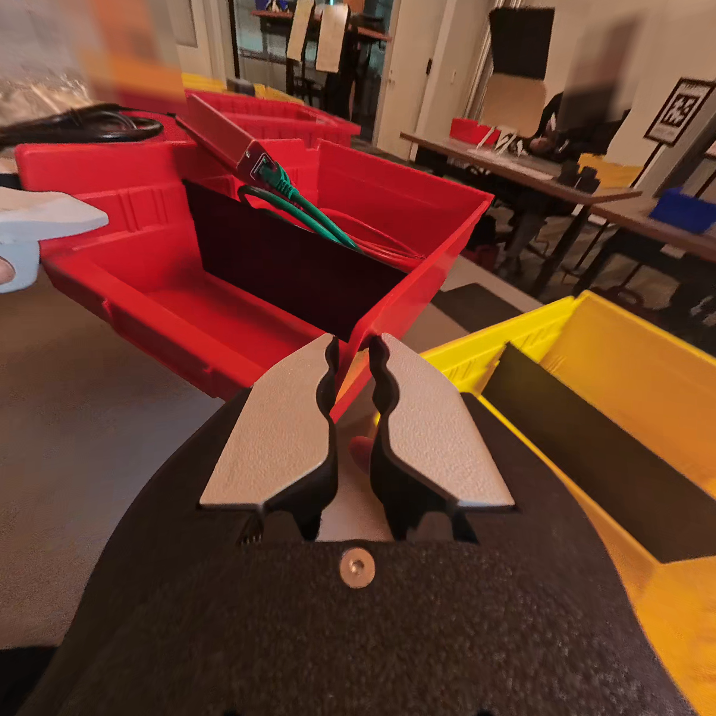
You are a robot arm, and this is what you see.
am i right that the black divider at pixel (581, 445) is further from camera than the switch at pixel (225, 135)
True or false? True
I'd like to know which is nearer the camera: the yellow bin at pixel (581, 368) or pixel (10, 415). Pixel (10, 415)
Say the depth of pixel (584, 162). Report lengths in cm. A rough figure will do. 155 cm
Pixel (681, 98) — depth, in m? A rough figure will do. 1.84 m
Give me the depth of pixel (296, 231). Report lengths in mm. 195 mm
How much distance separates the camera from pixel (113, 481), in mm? 218 mm
